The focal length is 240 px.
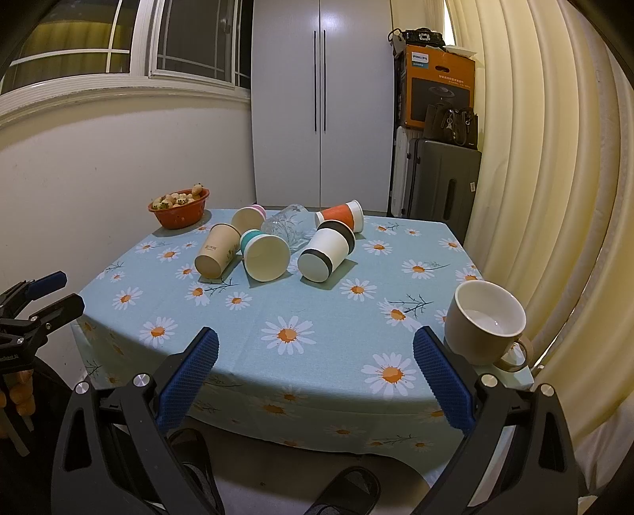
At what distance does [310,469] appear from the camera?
0.43m

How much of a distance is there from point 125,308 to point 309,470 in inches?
21.10

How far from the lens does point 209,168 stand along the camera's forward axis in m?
1.22

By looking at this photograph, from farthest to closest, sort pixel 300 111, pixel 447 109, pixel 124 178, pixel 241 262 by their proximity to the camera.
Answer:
pixel 300 111
pixel 447 109
pixel 124 178
pixel 241 262

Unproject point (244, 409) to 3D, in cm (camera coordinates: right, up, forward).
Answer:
(-9.6, -20.1, 28.3)

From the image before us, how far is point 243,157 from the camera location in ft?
5.22

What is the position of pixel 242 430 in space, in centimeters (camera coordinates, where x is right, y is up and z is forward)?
(-12.8, -30.2, 34.8)

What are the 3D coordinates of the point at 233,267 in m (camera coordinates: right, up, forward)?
(-0.144, -0.008, 0.423)

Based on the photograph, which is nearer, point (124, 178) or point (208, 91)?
point (124, 178)

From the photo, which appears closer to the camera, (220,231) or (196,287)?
(196,287)

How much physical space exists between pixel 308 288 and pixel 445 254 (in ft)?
0.99

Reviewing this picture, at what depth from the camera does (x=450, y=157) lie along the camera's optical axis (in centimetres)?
99.5

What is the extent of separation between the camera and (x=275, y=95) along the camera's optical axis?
1405mm

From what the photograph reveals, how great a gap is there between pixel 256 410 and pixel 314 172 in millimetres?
1642

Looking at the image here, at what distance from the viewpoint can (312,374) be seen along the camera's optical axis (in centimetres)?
24.1

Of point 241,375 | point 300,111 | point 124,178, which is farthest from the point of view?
point 300,111

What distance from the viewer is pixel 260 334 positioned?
0.951 ft

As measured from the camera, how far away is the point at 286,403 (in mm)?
244

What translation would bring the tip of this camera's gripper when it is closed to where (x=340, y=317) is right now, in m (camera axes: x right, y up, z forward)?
(0.034, -0.036, 0.188)

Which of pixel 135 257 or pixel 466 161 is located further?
pixel 466 161

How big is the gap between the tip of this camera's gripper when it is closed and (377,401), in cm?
14.9

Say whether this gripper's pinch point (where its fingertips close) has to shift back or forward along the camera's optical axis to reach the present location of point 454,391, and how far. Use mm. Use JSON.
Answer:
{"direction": "back", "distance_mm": 61}

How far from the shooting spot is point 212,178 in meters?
1.26

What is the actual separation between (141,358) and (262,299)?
21.8 cm

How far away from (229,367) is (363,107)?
167.6cm

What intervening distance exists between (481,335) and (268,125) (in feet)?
5.84

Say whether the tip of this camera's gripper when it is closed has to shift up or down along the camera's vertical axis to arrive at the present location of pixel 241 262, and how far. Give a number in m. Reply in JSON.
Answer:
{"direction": "up", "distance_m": 0.039}
